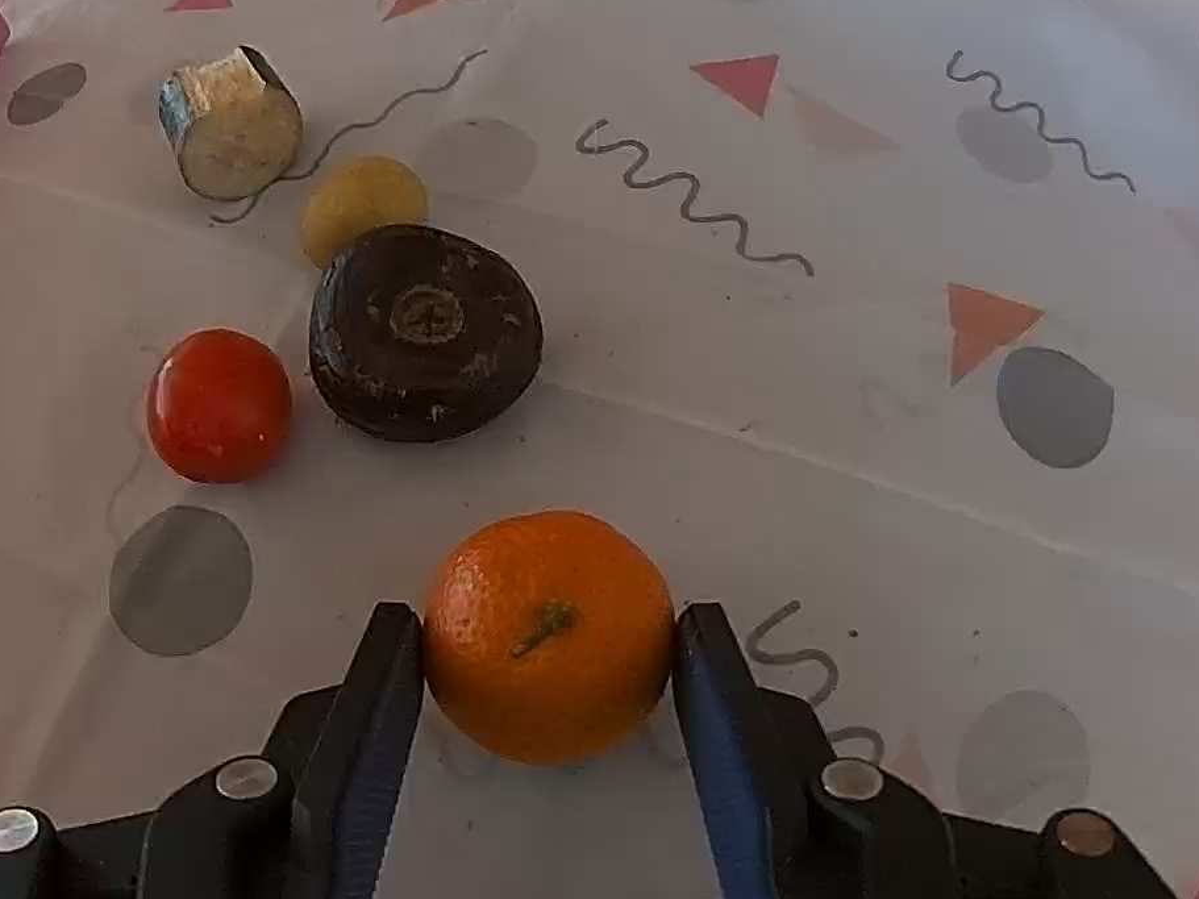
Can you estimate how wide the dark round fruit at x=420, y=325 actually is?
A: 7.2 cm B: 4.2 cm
B: 4.2 cm
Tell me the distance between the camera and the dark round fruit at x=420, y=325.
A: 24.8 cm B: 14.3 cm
B: 14.3 cm
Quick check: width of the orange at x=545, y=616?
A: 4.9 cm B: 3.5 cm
B: 3.5 cm
